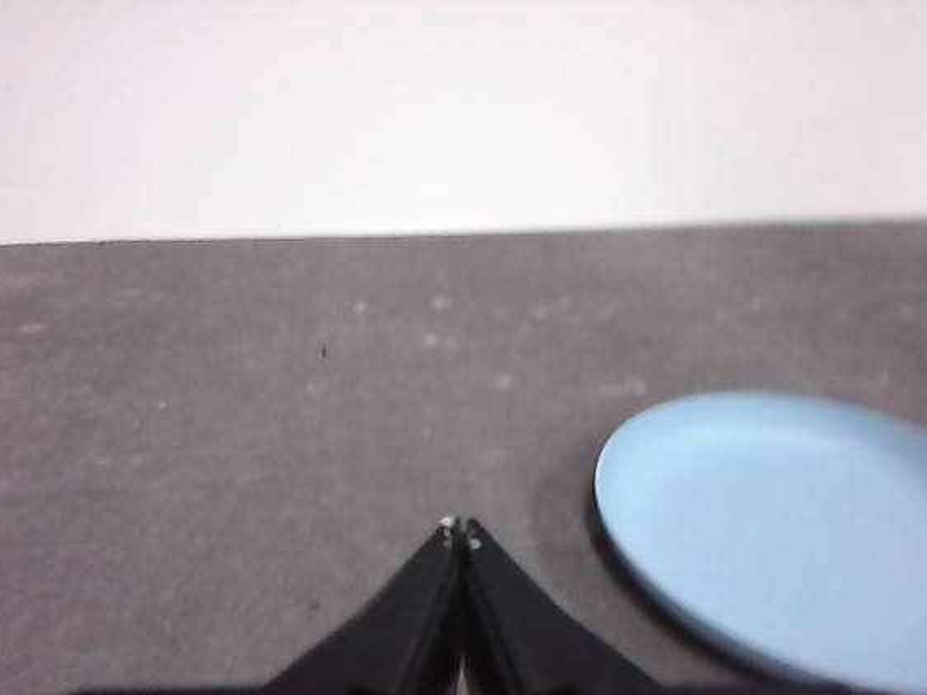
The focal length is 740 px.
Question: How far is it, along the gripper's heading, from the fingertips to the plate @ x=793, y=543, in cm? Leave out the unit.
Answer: 18.2

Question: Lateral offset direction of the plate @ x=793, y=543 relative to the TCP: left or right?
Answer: right

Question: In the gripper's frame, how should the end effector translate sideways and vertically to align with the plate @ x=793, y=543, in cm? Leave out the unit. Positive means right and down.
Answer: [15.2, 11.2]

